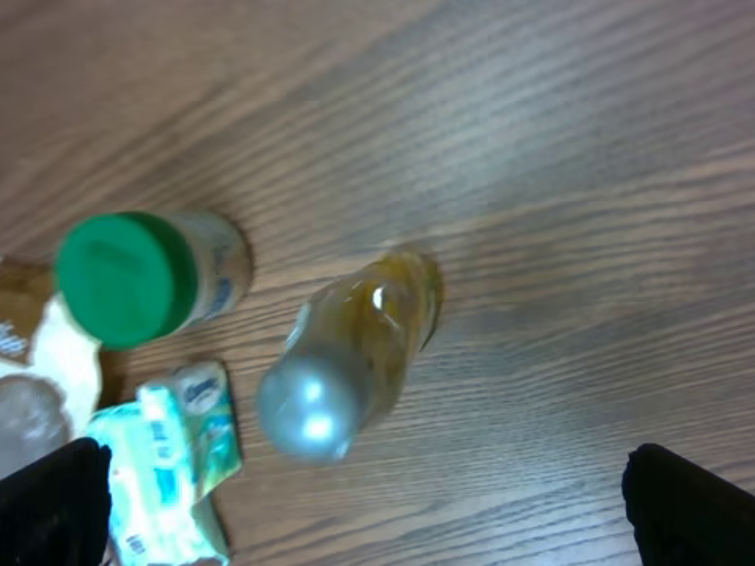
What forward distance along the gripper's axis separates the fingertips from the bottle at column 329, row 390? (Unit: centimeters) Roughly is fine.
4 cm
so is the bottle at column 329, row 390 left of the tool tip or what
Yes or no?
Yes
